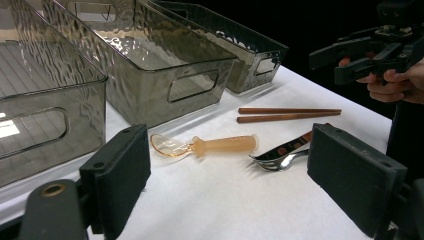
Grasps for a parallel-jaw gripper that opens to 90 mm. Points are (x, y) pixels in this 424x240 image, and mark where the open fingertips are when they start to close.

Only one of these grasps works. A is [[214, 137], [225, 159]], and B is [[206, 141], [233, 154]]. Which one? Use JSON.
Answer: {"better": "A", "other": "slips"}

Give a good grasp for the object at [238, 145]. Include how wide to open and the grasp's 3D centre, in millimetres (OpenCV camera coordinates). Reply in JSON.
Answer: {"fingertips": [[217, 136], [226, 159]], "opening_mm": 38, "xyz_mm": [11, 32, 255]}

